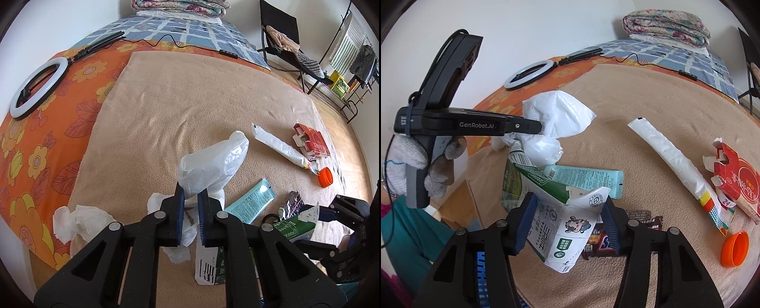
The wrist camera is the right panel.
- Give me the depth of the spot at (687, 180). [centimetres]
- 12.5 centimetres.
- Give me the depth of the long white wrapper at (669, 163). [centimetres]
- 14.2 centimetres.
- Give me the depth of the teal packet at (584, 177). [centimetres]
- 17.6 centimetres.
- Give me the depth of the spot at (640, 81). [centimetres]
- 29.2 centimetres.
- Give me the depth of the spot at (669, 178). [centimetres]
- 14.9 centimetres.
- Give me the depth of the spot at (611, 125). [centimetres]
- 23.1 centimetres.
